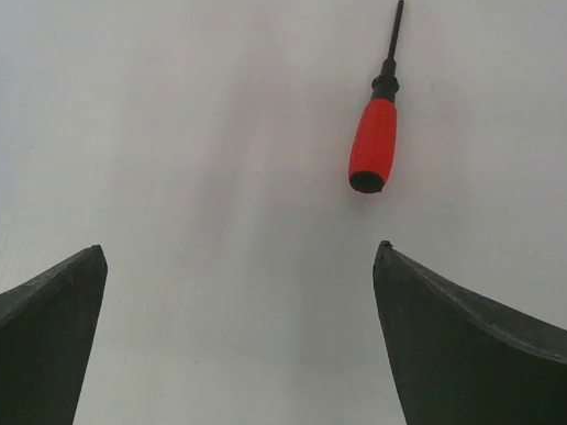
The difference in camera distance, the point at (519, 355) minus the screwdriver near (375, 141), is -7 in.
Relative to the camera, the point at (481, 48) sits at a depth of 13 in.
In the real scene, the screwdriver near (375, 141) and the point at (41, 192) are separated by 8 in, point to point.
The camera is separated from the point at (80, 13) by 13 in.
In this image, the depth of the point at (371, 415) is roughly 9 in.
